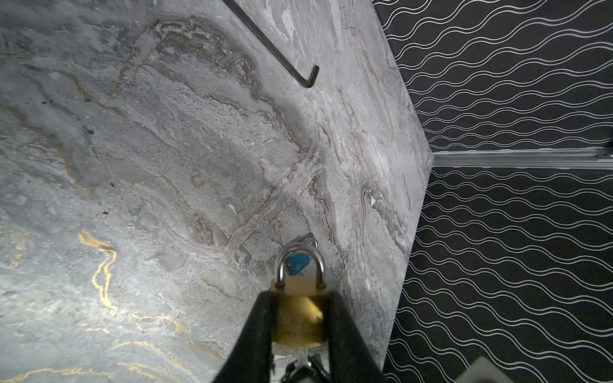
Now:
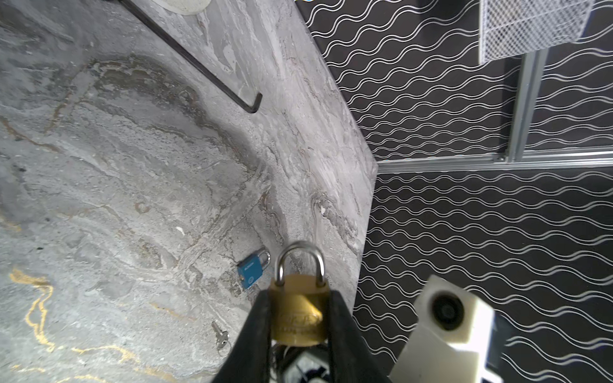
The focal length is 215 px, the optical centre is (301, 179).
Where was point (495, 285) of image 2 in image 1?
[591, 312]
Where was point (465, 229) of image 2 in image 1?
[548, 238]
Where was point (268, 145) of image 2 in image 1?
[322, 125]
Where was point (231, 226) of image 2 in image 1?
[281, 209]
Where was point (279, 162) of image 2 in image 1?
[332, 145]
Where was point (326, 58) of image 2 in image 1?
[386, 31]
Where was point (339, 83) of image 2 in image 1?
[399, 60]
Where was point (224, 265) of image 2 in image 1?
[272, 249]
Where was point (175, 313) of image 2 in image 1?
[224, 292]
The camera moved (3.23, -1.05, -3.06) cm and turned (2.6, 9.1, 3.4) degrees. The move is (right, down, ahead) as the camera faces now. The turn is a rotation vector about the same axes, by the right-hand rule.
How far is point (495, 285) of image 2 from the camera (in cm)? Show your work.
Match in image 1: (591, 312)
Lens distortion: small, but non-square pixels can throw off triangulation
Depth ~ 53.5 cm
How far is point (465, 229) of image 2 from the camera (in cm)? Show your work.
Match in image 1: (548, 238)
Lens distortion: small
With the camera's turn undone = (548, 238) rotated by (-2.6, -9.1, -3.4) degrees = (485, 227)
Parallax in x = 485 - 465 = 20 px
Pixels from centre = 485 - 301 = 184 px
Depth = (focal length * move right - pixels from centre * move ahead) / parallax = (215 * 3.23 - 184 * (-3.06)) / 20 = (694.45 - (-563.04)) / 20 = 1257.49 / 20 = 62.9 cm
